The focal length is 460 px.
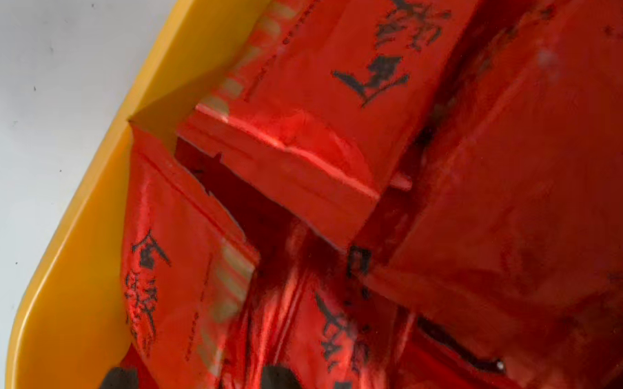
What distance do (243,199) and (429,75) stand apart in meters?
0.055

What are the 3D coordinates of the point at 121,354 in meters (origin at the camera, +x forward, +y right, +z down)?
(0.184, -0.077, 0.060)

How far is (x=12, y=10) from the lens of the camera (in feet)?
0.715

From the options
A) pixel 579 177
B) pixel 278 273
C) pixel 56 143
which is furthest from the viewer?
pixel 56 143

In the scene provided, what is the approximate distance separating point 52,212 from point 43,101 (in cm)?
5.4

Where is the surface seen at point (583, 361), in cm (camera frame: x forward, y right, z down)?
(12.8, 5.7, 3.3)

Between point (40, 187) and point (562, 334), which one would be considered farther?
point (40, 187)

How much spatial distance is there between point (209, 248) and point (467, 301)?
6.2 cm

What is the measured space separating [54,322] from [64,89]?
0.116 metres

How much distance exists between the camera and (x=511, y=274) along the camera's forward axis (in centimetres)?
12.1

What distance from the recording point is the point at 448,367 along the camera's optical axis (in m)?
0.156

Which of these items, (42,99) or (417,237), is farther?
(42,99)

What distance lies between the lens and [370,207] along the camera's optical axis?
0.116m

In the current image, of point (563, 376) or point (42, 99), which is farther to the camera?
point (42, 99)

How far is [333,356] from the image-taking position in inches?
5.58

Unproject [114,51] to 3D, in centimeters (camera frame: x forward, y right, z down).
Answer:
(20.3, -9.4, -6.4)

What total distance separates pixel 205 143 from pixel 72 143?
12.3 cm

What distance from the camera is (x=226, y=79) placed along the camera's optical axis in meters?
0.129

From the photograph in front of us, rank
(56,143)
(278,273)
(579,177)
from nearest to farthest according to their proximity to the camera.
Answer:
(579,177), (278,273), (56,143)

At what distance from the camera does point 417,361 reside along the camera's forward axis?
0.154m

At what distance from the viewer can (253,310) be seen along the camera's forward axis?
138 millimetres

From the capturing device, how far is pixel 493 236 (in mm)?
118

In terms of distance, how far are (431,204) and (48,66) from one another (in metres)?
0.198
